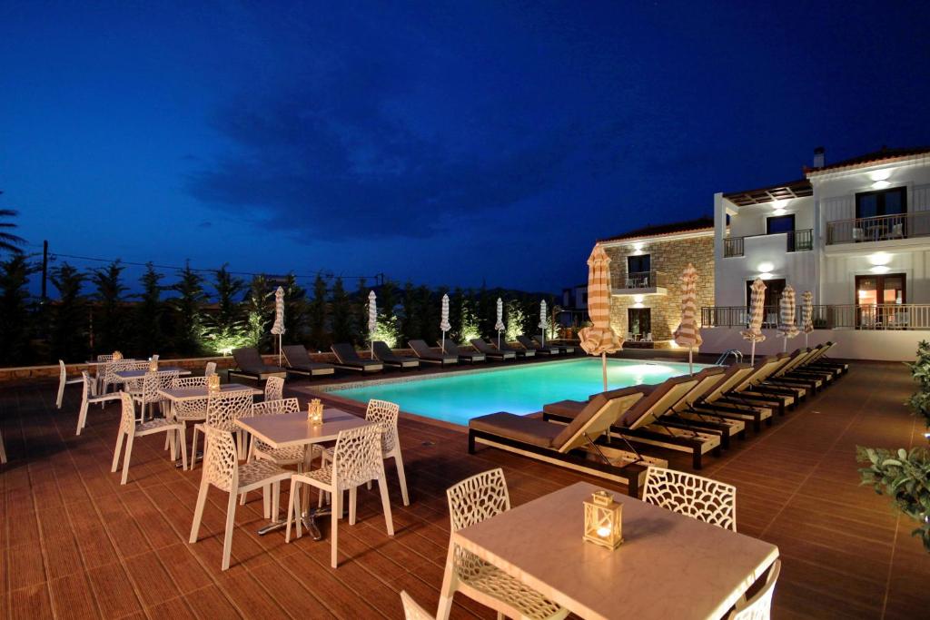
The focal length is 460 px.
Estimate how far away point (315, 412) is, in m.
3.752
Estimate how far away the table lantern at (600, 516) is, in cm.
177.7
